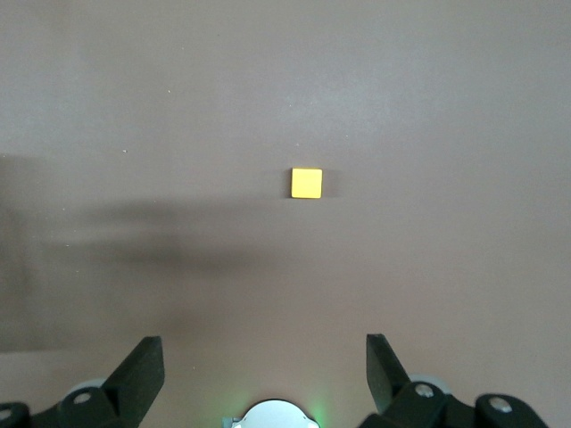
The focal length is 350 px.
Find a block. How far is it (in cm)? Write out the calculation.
Location: (306, 182)
Opposite edges: (291, 183), (322, 183)
Size in pixels = 322 − 291 = 31 px
Physical size ≈ 5.5 cm
Depth = focal length × physical size / size in pixels = 350 × 5.5 / 31 = 62.1 cm
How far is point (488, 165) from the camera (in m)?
0.64
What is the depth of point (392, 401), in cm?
11.0
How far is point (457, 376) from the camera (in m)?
0.72
